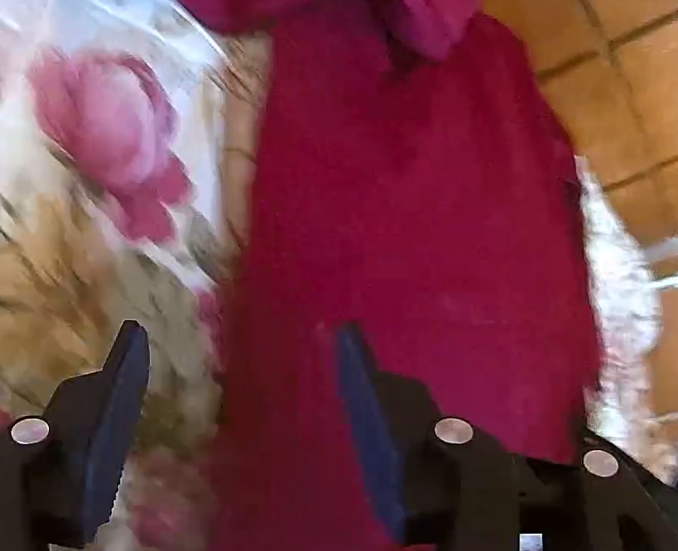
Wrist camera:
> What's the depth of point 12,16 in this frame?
Measured from the camera, point 12,16 is 13.8 centimeters away.
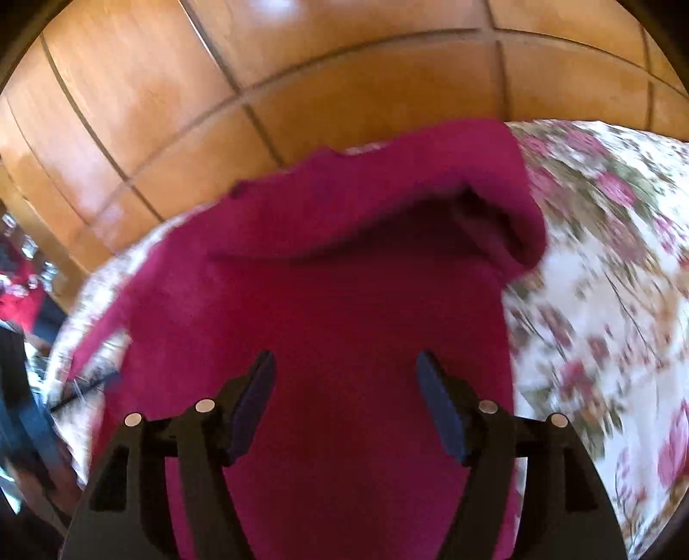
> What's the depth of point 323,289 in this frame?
Measured from the camera, point 323,289 is 16.3 centimeters away.
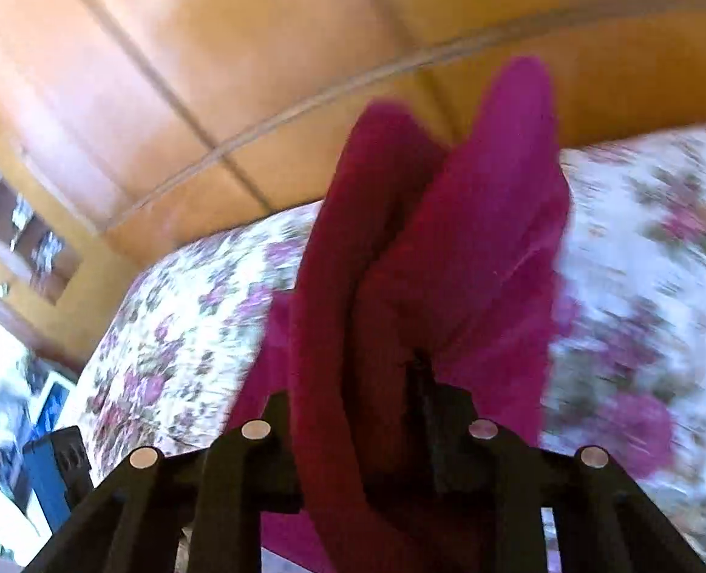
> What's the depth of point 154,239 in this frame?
Measured from the camera, point 154,239 is 93.3 centimeters away.
